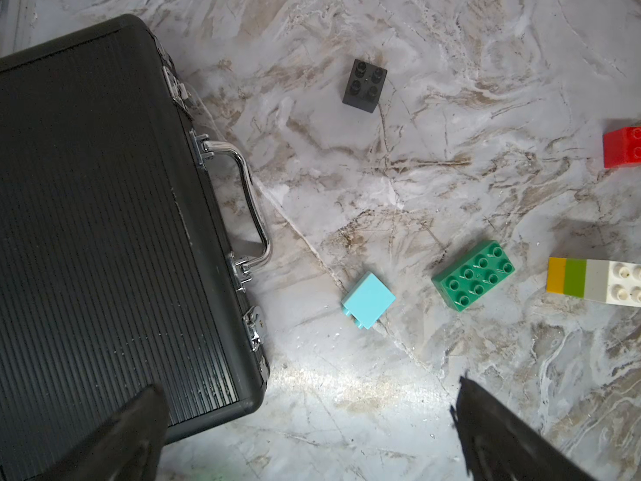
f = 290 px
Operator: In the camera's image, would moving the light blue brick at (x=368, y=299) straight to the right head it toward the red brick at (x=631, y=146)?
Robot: yes
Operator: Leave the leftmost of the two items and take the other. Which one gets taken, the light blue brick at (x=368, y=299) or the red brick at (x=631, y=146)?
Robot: the red brick
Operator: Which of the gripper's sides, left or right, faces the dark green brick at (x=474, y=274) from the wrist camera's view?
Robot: right
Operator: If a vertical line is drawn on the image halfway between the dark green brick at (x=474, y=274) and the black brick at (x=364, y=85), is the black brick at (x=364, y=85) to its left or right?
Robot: left
